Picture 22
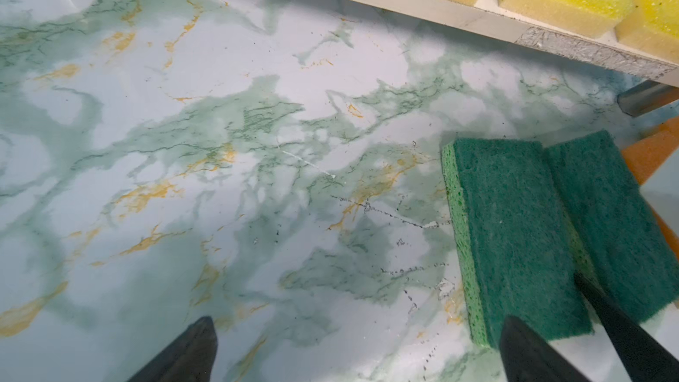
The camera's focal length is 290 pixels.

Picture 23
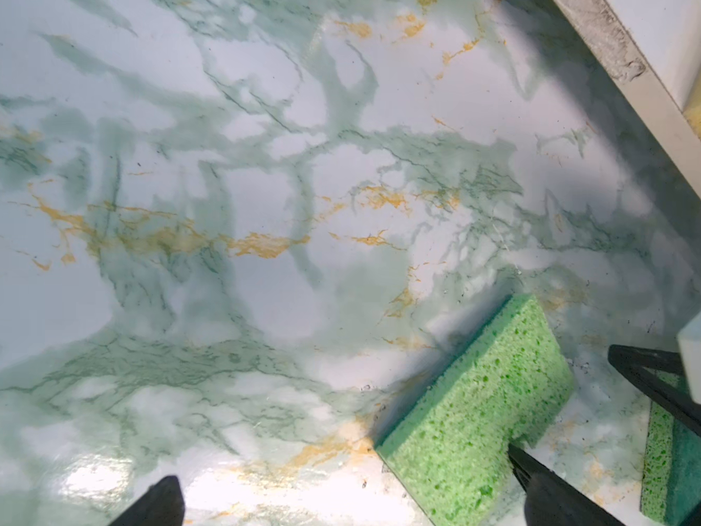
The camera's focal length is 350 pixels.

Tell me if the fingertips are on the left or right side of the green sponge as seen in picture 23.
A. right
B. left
B
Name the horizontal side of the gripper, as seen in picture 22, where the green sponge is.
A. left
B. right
B
